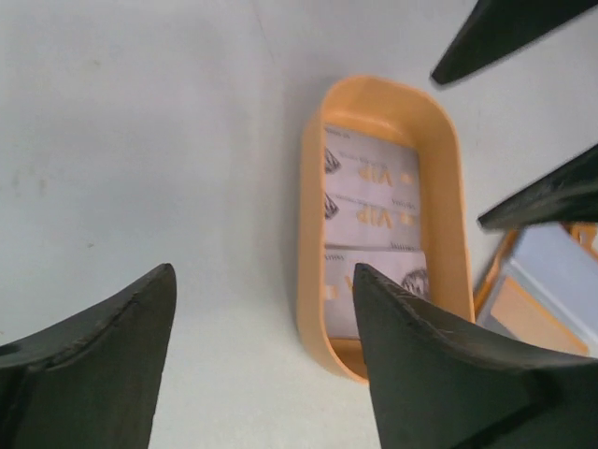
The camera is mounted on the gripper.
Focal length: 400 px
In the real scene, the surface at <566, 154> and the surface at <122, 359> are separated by forty-two centimetres, point to point.
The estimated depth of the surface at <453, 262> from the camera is twenty-seven centimetres.
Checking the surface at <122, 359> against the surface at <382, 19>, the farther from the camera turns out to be the surface at <382, 19>.
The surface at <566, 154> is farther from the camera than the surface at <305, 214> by fourteen centimetres.
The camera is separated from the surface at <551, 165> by thirty-eight centimetres.
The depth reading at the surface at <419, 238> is twenty-nine centimetres.
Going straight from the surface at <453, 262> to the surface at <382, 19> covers twenty-two centimetres.
